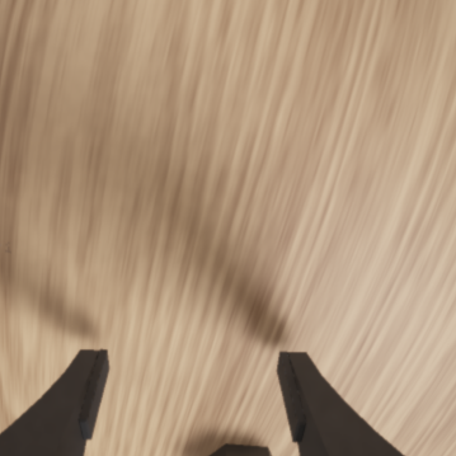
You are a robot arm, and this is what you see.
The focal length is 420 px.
Self-check: in my camera frame, up or down to aim at point 231,288?
Up
Which gripper-frame move puts the fingers right at point 168,71?
Left by 1 cm, up by 7 cm and forward by 1 cm
how far left or right do the fingers have to go to be in line with point 231,288
Right by 1 cm
